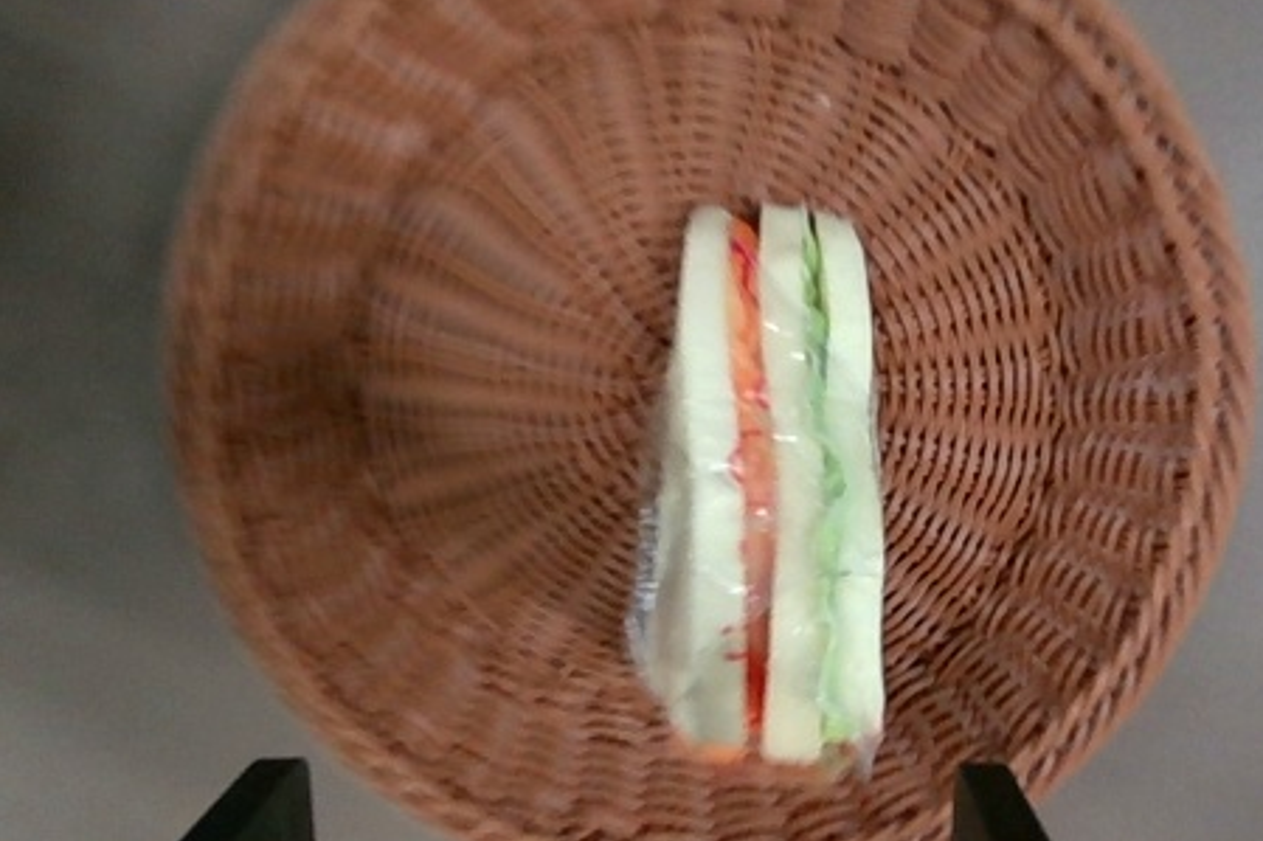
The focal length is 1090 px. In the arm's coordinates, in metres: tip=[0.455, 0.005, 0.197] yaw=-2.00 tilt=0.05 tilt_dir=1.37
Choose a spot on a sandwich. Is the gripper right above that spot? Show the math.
Sandwich: pixel (772, 485)
Spot straight below the gripper: (682, 598)
Error right in the image ≈ 0.020 m
Error up in the image ≈ 0.022 m
Image right, in the arm's axes = (cos(yaw), sin(yaw)) = (cos(-2.00), sin(-2.00)) = (-0.416, -0.909)
Image up, in the arm's axes = (-sin(yaw), cos(yaw)) = (0.909, -0.416)
Move = error right × image right + error up × image up = 0.020 × (-0.416, -0.909) + 0.022 × (0.909, -0.416) = (0.012, -0.027) m
Target = tip + move = (0.455, 0.005) + (0.012, -0.027) = (0.467, -0.022) m
Distance to move = √(0.012² + (-0.027)²) = 0.030 m
Lined up (within 0.02 m)? 0.030 ≥ 0.02, so no
